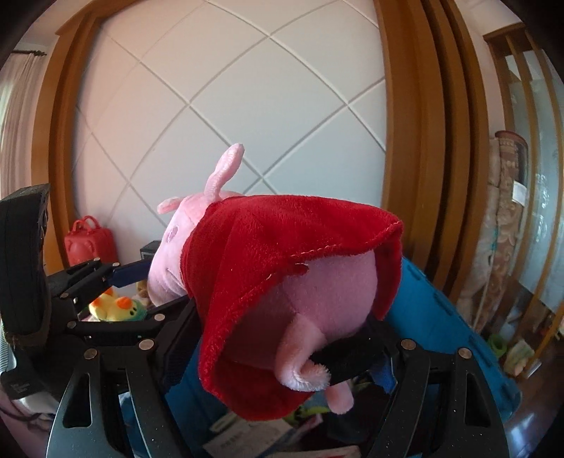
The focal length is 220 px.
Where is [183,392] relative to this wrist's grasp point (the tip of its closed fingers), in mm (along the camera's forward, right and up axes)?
(66, -115, -146)

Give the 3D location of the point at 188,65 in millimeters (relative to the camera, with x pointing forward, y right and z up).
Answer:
(594, -351, 690)

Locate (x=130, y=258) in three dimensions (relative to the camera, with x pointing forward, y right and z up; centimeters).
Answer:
(87.0, -70.7, -8.3)

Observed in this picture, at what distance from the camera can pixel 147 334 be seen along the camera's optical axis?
0.304 feet

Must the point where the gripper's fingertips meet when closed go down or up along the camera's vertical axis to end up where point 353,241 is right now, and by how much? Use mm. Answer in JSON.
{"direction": "up", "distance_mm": 36}

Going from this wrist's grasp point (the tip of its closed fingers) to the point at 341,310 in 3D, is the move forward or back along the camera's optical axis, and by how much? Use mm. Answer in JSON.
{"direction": "back", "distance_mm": 47}

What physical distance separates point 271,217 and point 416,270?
0.406m

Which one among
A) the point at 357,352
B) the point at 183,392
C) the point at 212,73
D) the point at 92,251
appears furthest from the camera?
the point at 92,251

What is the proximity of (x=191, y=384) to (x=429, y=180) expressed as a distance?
79.9 cm

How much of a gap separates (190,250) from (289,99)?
0.742 m

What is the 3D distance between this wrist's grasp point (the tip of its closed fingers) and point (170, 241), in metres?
0.086

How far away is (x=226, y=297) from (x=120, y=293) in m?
0.922

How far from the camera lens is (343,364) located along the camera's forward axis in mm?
74

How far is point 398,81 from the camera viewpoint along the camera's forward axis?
0.495m

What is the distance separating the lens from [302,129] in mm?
681

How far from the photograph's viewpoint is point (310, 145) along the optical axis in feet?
2.291

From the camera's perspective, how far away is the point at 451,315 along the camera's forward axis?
0.237 meters

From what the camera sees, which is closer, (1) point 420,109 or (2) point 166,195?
(1) point 420,109

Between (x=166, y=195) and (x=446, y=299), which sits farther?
(x=166, y=195)

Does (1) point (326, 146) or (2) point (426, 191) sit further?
(1) point (326, 146)

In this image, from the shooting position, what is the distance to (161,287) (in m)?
0.140

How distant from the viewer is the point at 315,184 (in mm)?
742

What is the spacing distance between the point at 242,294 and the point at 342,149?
754 millimetres

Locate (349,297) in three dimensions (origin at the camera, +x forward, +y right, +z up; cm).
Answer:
(8.2, 2.9, -2.3)

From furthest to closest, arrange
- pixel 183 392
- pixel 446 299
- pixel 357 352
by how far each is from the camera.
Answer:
pixel 446 299 > pixel 183 392 > pixel 357 352

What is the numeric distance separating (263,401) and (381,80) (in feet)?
3.090

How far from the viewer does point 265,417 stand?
0.075 meters
